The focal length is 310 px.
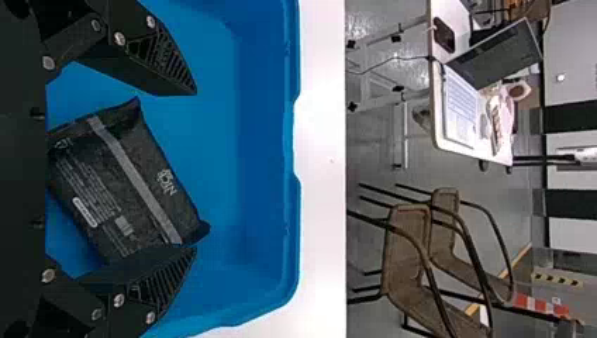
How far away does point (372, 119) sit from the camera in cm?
200.9

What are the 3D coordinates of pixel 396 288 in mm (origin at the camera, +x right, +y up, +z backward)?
(402, -518, -1308)

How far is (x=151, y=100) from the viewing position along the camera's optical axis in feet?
0.90

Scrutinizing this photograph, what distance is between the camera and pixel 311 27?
17.42 inches

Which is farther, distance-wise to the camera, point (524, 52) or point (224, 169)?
point (524, 52)

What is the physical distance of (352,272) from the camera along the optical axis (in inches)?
70.56

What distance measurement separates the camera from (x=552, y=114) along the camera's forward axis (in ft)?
21.27

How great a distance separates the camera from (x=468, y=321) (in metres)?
1.27

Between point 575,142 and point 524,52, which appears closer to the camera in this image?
point 524,52

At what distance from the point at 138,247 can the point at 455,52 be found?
1173mm

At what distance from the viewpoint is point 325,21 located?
0.47 meters

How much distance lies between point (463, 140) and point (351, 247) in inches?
37.62

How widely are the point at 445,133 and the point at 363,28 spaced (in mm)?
1301

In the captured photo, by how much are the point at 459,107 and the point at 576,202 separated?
7063mm

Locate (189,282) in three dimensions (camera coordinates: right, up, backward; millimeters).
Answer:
(-104, -105, -278)

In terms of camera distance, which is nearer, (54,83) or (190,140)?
(54,83)

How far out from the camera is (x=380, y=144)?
2.06 metres

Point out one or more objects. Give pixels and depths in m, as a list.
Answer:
- black pouch (123,183): 0.231 m
